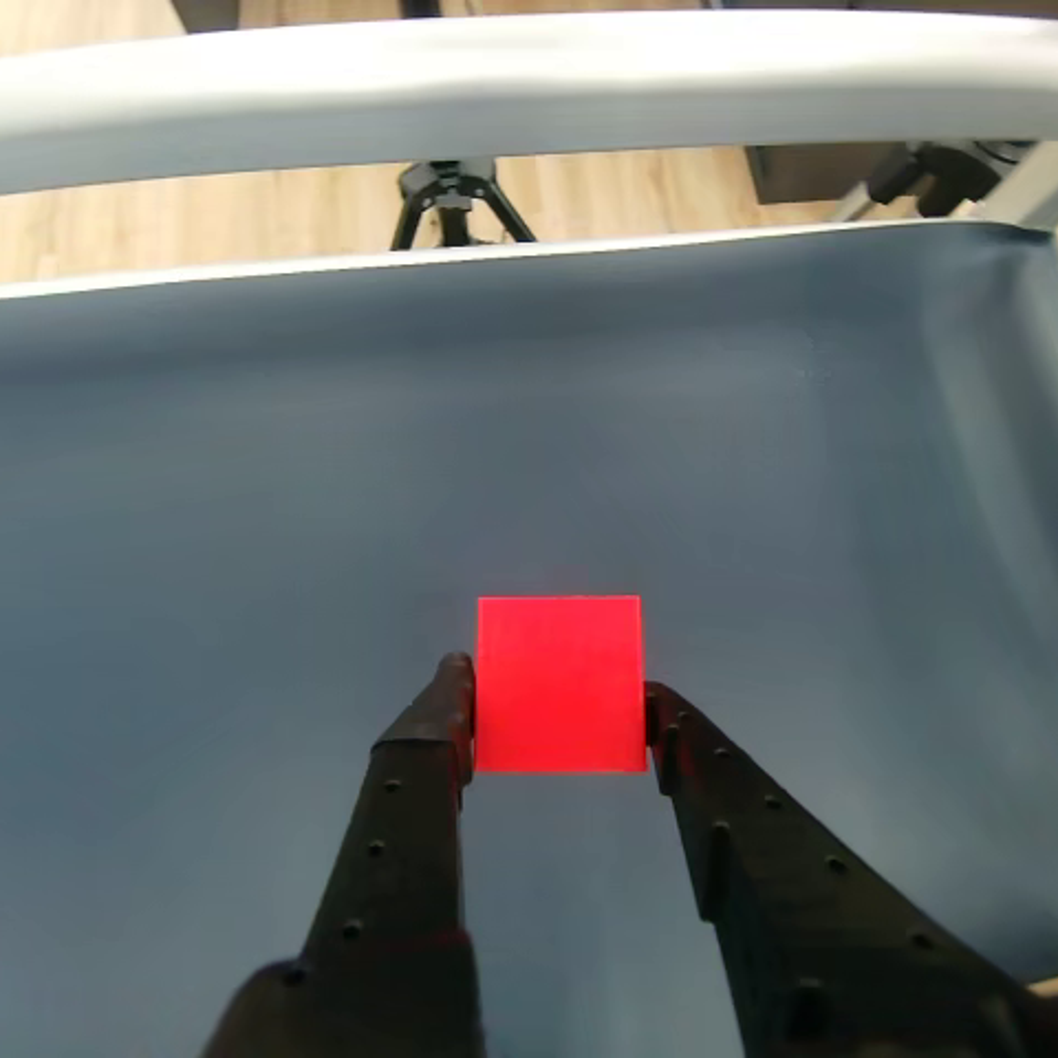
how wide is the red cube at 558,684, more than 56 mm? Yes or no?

no

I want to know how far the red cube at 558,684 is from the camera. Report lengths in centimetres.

11.9 cm

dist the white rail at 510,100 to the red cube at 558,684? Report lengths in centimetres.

18.7 cm

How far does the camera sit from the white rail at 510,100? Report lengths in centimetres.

17.9 cm

